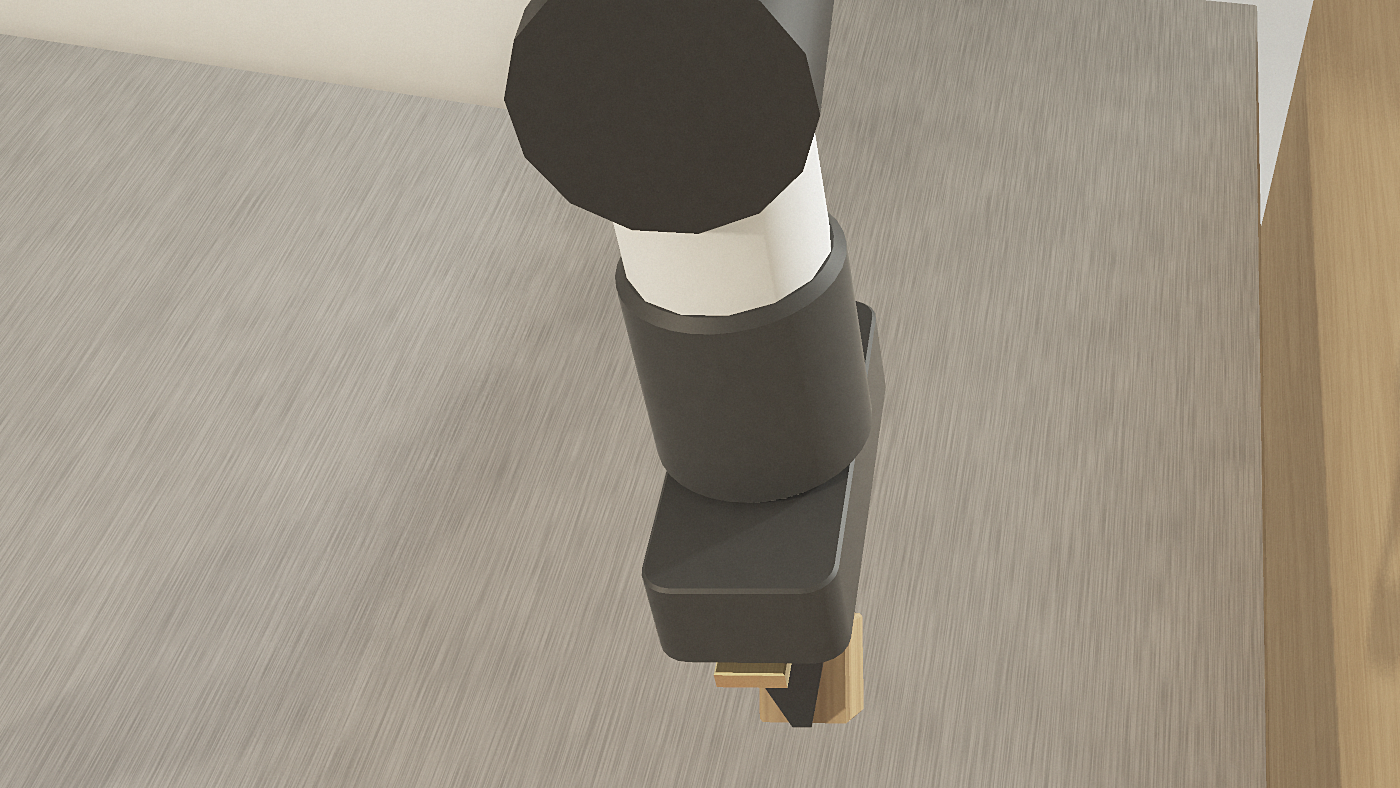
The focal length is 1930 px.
Which sits closer to the camera, point (870, 685) or point (580, 397), in this frame?
I'd say point (870, 685).
Which sits closer to the camera, point (248, 278) or point (596, 523), in this frame?
I'd say point (596, 523).
Which sits closer to the camera, point (86, 57) or point (1376, 133), in this frame?
I'd say point (1376, 133).
From the camera, how far is point (621, 341)? Round it.
Its depth is about 1.09m.
How distant is point (870, 685) from point (86, 57)? Round it.
approx 0.74m
